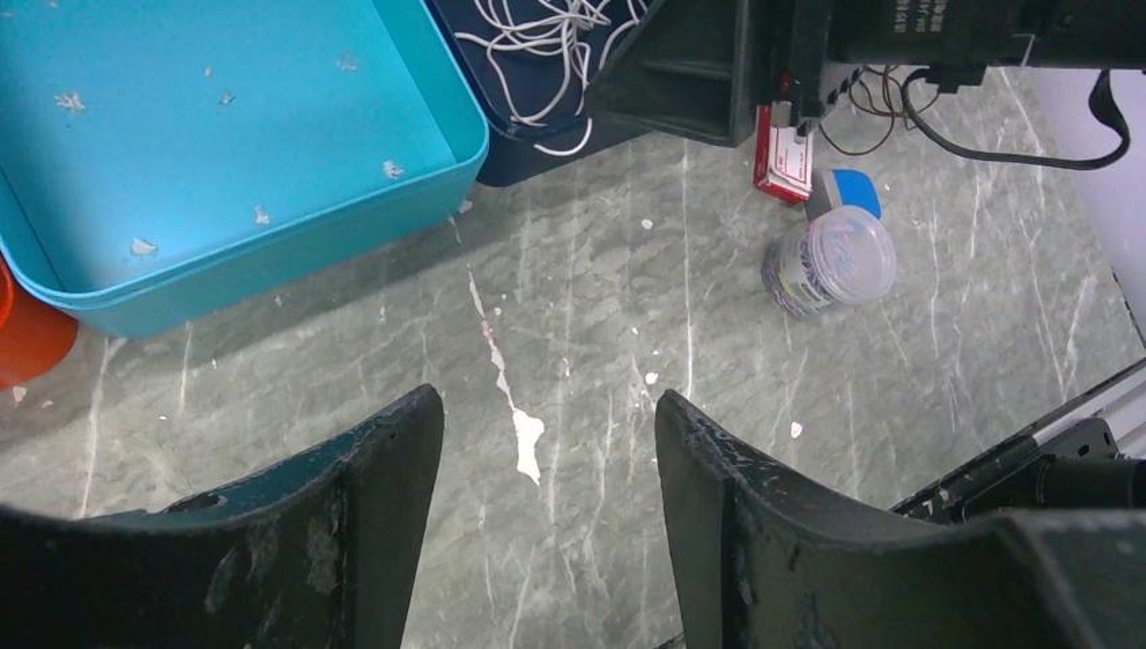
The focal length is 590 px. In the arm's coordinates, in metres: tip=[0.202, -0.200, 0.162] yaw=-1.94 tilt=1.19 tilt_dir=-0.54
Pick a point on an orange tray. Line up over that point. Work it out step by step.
Orange tray: pixel (37, 330)
Where the gripper would land: (435, 439)
Gap right in the image ~ -0.155 m
Gap up in the image ~ 0.031 m
Image right, in the arm's axes = (cos(yaw), sin(yaw)) = (cos(-1.94), sin(-1.94)) = (-0.361, -0.933)
Image up, in the arm's axes = (-sin(yaw), cos(yaw)) = (0.933, -0.361)
Move = gap right * image right + gap up * image up = -0.155 * (-0.361, -0.933) + 0.031 * (0.933, -0.361) = (0.085, 0.133) m
Goal = tip + move = (0.202, -0.200) + (0.085, 0.133) = (0.287, -0.067) m
Distance to move = sqrt(0.085**2 + 0.133**2) = 0.158 m
Lined up already (within 0.02 m)? 0.158 >= 0.02, so no
